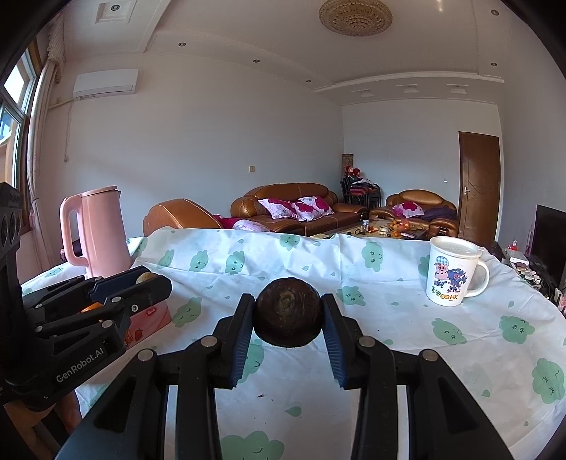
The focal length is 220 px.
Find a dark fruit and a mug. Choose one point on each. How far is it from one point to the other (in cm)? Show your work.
Dark fruit: pixel (288, 311), depth ≈ 10.6 cm
Mug: pixel (452, 274), depth ≈ 25.5 cm
Gap in the image plane ≈ 25.2 cm
Depth gap = 25.5 - 10.6 = 14.9 cm
Distance = √(gap in the image plane² + depth gap²) = √(25.2² + 14.9²) = 29.3 cm
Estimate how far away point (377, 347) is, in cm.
7.1
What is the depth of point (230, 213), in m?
2.84
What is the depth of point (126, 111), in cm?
160.8
